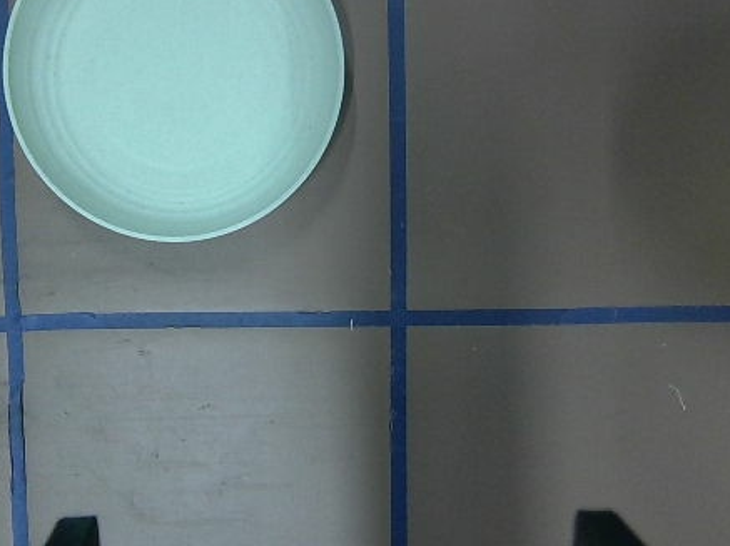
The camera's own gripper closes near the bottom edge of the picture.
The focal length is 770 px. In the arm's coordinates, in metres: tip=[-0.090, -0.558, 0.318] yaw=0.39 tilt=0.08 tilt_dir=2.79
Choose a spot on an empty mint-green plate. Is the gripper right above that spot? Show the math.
Empty mint-green plate: at (172, 64)
Where the gripper would land: (322, 319)
Gap right in the picture ~ -0.089 m
Gap up in the picture ~ 0.158 m
Picture right, in the arm's axes = (cos(yaw), sin(yaw)) = (cos(0.39), sin(0.39)) = (0.925, 0.380)
Picture up, in the arm's axes = (-sin(yaw), cos(yaw)) = (-0.380, 0.925)
Move = gap right * picture right + gap up * picture up = -0.089 * (0.925, 0.380) + 0.158 * (-0.380, 0.925) = (-0.142, 0.112) m
Goal = tip + move = (-0.090, -0.558) + (-0.142, 0.112) = (-0.232, -0.446) m
Length of the move = sqrt((-0.142)**2 + 0.112**2) = 0.181 m
Lined up (within 0.02 m)? 0.181 >= 0.02, so no
